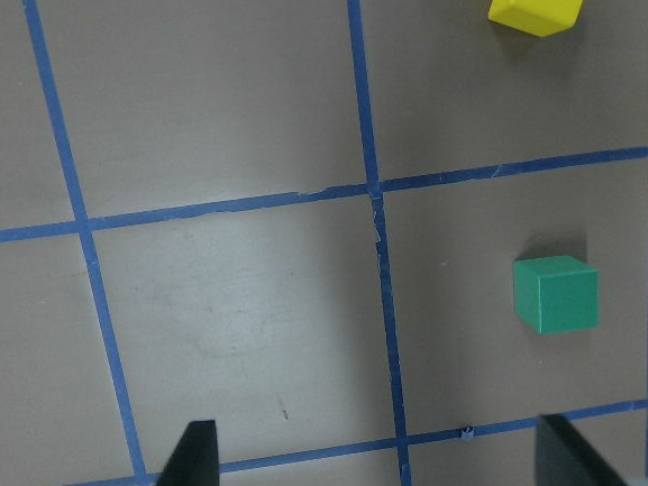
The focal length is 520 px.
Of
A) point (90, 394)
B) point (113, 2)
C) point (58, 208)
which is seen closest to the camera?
point (113, 2)

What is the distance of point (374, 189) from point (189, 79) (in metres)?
0.170

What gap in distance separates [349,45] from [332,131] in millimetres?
67

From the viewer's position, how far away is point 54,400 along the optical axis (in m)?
0.459

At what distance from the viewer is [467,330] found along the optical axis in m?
0.461

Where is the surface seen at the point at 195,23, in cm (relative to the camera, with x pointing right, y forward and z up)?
(-9.7, 39.4, 16.7)

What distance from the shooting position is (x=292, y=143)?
1.371ft

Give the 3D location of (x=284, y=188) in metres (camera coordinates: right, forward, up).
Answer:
(-0.032, 0.426, 0.045)

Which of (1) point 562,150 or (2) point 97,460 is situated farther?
(2) point 97,460

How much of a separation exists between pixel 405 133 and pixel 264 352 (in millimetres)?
224

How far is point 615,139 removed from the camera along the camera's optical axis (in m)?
0.427

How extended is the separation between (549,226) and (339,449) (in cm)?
27.6

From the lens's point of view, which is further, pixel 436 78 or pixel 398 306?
pixel 398 306

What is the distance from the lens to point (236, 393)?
465mm

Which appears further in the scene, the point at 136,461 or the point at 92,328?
the point at 136,461

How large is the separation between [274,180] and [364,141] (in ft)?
0.260

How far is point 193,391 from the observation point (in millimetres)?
463

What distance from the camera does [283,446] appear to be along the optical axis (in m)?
0.479

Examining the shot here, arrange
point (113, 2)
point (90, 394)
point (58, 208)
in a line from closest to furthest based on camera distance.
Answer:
point (113, 2)
point (58, 208)
point (90, 394)

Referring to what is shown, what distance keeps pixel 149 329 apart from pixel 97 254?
0.252 ft

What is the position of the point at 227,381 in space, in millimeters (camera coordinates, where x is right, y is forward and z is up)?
(-85, 462, -122)

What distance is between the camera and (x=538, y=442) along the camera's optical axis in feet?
0.473

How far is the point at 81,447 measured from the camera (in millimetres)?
471
